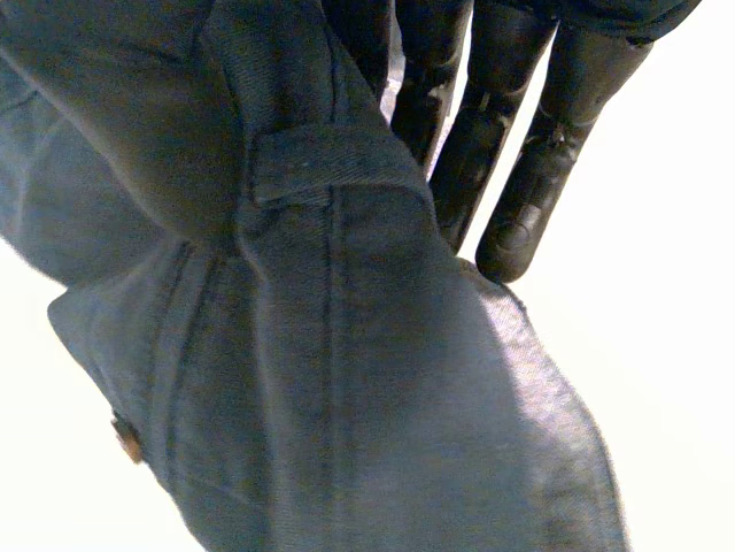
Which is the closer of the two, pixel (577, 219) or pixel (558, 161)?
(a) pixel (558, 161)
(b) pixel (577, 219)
a
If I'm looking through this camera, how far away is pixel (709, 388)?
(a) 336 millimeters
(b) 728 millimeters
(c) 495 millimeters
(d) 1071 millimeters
c
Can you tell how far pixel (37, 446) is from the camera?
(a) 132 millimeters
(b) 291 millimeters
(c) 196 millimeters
b
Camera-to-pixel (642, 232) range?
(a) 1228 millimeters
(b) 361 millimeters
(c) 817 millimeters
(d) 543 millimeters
d
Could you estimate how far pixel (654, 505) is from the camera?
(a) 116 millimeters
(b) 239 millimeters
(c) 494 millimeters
c
